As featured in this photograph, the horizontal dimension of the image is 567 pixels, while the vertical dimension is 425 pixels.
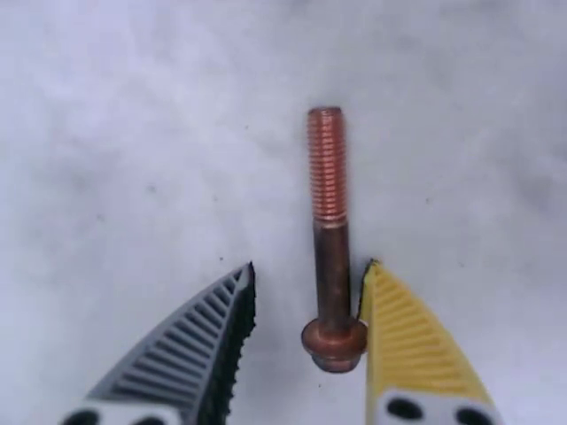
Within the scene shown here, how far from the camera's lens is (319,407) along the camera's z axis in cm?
13.7

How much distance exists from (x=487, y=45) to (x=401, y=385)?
0.261 feet

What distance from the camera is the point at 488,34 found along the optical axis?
3.70 inches

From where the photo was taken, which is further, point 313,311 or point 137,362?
point 313,311

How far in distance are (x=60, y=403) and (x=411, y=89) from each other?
15.2 cm

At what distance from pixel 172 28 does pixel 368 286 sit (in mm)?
83

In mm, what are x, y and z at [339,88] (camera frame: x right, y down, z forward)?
(14, -31, 99)

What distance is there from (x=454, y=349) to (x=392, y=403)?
0.023m

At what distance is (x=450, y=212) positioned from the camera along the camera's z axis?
0.110m

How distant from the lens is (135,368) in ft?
0.279

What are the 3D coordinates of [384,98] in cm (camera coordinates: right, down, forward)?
(2.5, -2.9, 10.0)

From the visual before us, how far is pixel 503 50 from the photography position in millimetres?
95

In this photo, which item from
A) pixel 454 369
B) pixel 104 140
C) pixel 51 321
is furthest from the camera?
pixel 51 321

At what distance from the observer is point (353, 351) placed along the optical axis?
109mm

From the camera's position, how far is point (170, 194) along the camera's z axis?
111mm

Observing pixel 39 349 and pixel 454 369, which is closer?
pixel 454 369

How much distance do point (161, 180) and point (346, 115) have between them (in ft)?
0.172

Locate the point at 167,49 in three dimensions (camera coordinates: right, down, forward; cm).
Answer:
(-2.9, -4.0, 9.8)

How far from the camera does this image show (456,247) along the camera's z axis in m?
0.113

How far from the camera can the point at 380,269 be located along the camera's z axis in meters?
0.113

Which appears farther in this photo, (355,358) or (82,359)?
(82,359)

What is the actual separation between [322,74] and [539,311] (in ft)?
0.310

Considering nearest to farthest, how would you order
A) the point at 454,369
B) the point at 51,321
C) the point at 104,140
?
1. the point at 454,369
2. the point at 104,140
3. the point at 51,321
